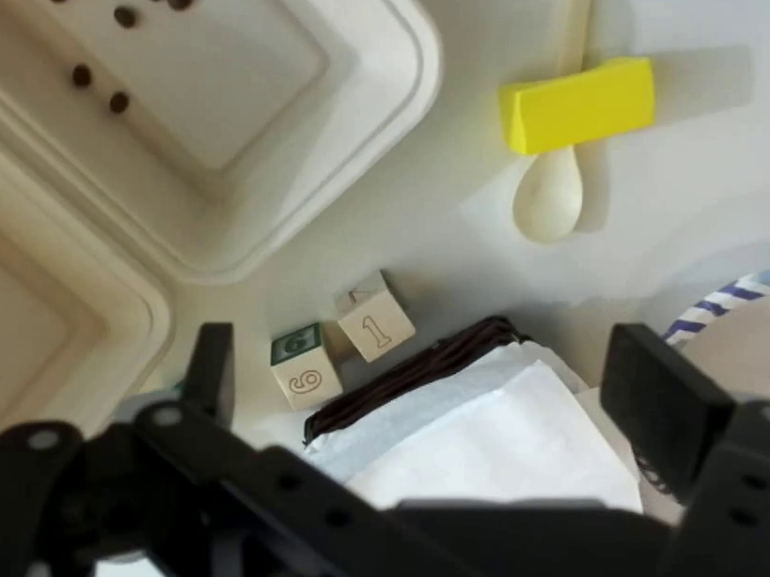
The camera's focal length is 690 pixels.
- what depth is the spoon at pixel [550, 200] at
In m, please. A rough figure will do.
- Maybe 0.35 m.
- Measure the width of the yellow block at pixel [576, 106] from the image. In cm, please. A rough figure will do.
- My estimate is 3 cm.
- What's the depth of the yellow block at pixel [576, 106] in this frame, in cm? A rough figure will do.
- I'd say 31 cm.
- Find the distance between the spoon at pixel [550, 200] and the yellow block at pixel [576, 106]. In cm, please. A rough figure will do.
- About 6 cm apart.
